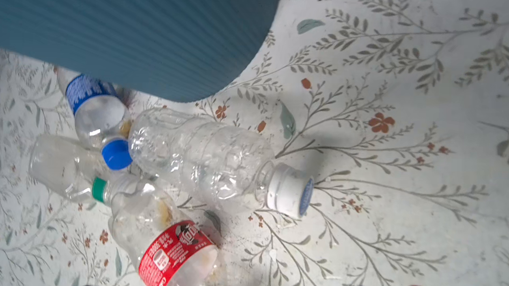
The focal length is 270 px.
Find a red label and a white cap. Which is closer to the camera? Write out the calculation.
Red label: at (183, 240), depth ≈ 21.2 cm
White cap: at (290, 186), depth ≈ 17.2 cm
Depths: 17.2 < 21.2
Closer: white cap
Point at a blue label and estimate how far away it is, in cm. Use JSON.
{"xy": [85, 87], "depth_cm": 30.9}
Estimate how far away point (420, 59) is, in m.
0.180
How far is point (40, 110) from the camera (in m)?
0.478
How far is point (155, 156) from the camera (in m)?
0.223
